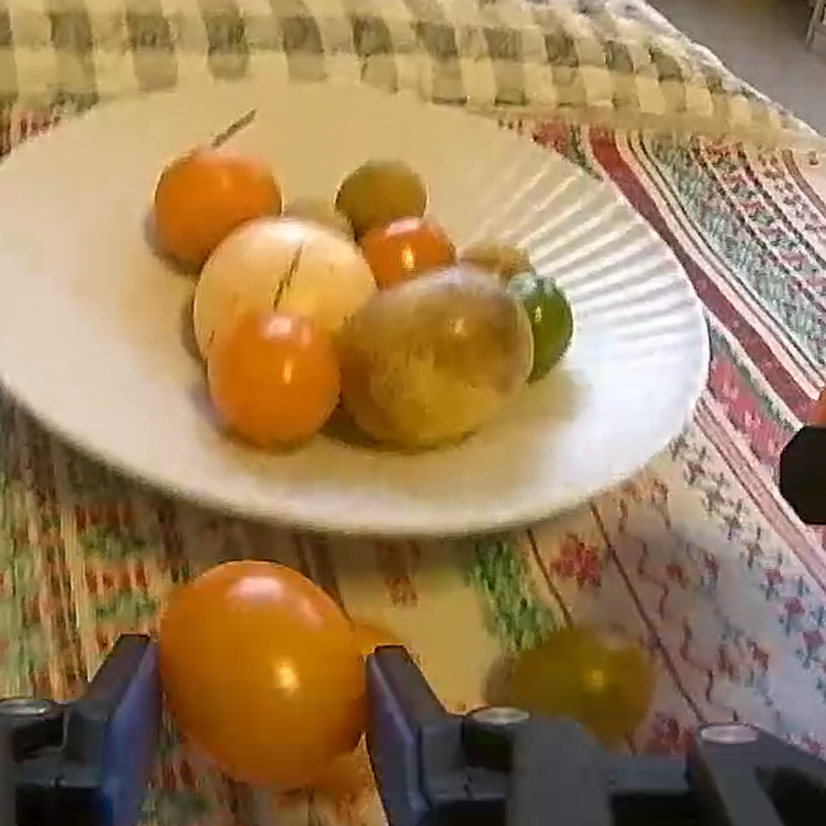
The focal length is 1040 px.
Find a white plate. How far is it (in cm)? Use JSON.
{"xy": [70, 338], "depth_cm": 26.8}
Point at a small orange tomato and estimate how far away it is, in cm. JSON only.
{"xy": [258, 669], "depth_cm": 14.0}
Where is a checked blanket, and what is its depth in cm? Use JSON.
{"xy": [84, 17], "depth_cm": 37.1}
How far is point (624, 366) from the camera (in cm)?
27.8
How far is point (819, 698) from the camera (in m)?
0.235
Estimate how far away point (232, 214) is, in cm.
30.0
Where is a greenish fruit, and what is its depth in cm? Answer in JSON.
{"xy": [582, 680], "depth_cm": 21.2}
